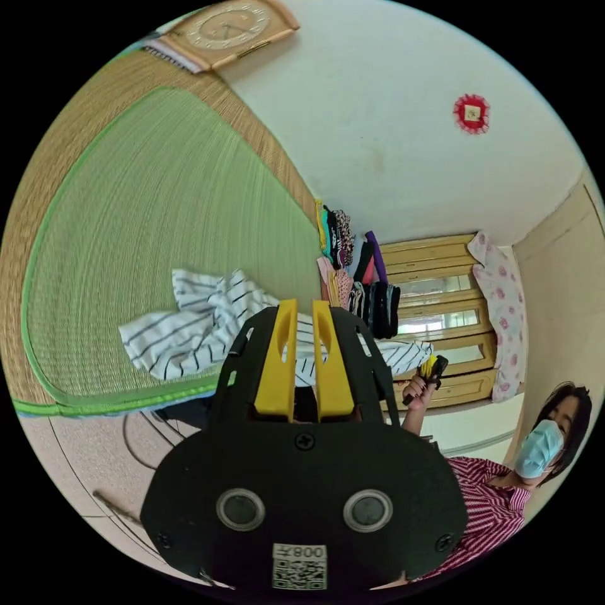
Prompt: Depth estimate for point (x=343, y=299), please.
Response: 36.4 in.

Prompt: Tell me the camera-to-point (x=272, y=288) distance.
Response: 20.4 in.

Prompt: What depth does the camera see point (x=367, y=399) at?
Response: 2.5 in.

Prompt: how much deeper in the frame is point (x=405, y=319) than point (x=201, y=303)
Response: 54.3 in.

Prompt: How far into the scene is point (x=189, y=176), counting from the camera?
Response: 10.1 in.

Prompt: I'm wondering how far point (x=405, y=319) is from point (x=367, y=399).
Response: 74.4 in.

